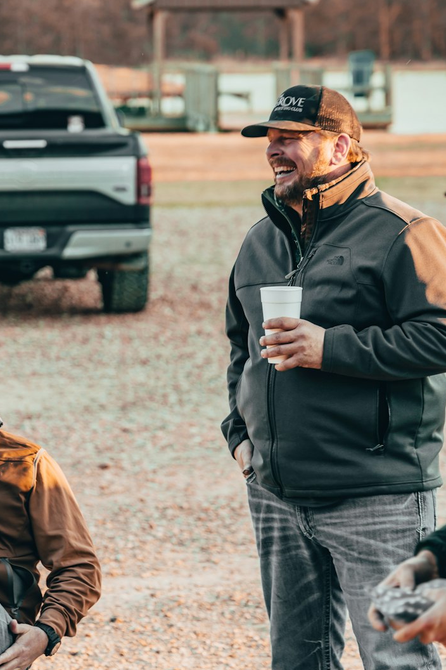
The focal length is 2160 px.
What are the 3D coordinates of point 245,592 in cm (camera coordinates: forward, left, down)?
(839, -9, 100)

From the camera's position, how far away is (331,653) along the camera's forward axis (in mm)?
5081

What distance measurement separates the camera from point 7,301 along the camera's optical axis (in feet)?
64.8

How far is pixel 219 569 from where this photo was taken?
29.0ft

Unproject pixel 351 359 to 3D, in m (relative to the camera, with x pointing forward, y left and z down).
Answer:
(4.71, -0.28, 0.05)

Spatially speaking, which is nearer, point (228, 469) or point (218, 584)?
point (218, 584)

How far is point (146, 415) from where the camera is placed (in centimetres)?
1318

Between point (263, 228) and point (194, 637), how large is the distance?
2677mm

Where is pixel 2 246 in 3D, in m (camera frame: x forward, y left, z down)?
(16.35, 1.67, -0.67)

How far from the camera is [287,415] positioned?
4.88 m

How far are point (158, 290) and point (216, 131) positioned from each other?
32860 millimetres

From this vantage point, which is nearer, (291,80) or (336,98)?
(336,98)

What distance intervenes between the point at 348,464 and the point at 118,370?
412 inches

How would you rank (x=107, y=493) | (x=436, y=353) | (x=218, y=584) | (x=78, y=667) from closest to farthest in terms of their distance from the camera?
1. (x=436, y=353)
2. (x=78, y=667)
3. (x=218, y=584)
4. (x=107, y=493)

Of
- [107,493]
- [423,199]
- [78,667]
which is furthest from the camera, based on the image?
[423,199]

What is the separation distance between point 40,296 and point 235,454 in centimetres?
1502

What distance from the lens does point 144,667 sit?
720 centimetres

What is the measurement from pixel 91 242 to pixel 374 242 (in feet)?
38.8

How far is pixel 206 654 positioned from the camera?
738cm

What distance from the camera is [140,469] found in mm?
11271

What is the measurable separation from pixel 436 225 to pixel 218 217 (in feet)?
84.2

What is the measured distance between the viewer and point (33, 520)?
5.42 meters

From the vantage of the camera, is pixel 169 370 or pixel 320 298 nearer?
pixel 320 298
